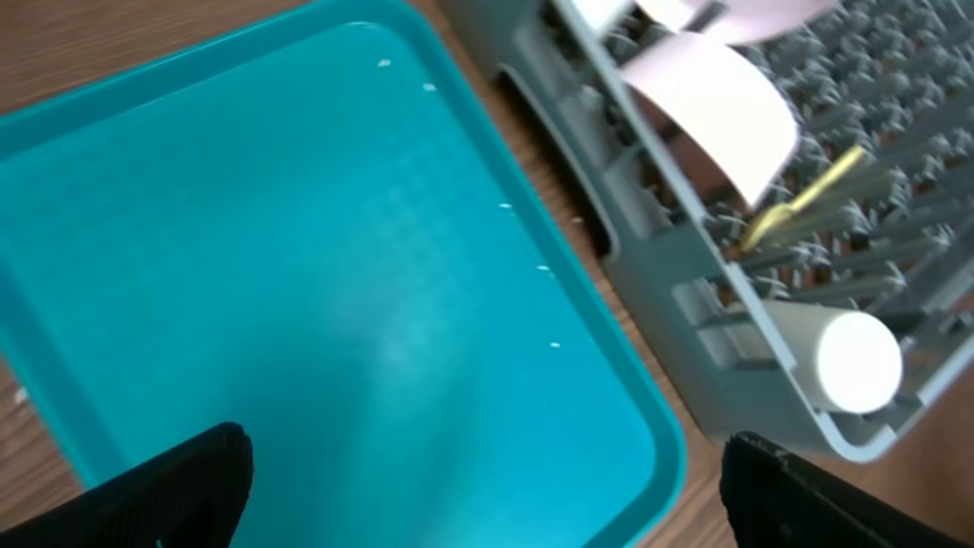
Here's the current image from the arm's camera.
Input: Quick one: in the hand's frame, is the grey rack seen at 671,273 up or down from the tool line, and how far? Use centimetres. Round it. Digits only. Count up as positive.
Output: -6
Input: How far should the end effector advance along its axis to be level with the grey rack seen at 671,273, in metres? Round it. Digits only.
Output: 0.20
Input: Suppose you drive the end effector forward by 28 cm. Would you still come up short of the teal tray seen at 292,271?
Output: No.
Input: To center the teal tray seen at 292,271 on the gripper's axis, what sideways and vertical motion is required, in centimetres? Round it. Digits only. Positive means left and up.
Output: (12, -6)
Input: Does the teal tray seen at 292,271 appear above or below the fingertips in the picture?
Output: Above.
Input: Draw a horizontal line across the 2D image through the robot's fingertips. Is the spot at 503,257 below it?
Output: No.
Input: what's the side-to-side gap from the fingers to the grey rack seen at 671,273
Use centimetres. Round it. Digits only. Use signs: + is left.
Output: -11
